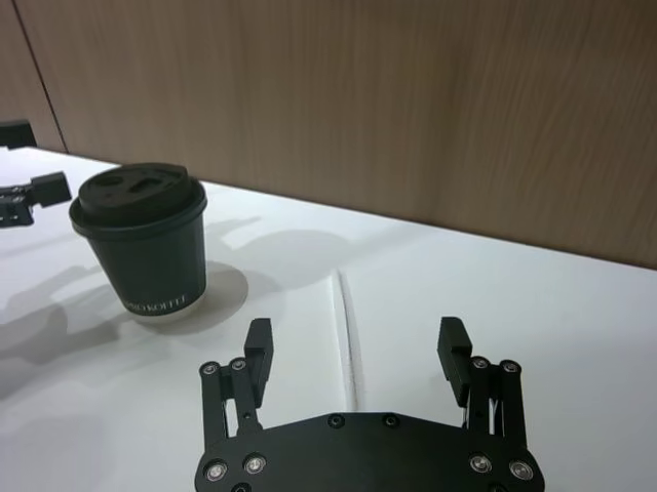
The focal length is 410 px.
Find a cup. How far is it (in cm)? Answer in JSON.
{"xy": [138, 212], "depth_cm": 25.3}
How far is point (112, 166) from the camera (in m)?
0.55
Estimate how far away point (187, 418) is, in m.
0.26
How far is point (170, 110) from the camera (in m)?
0.48
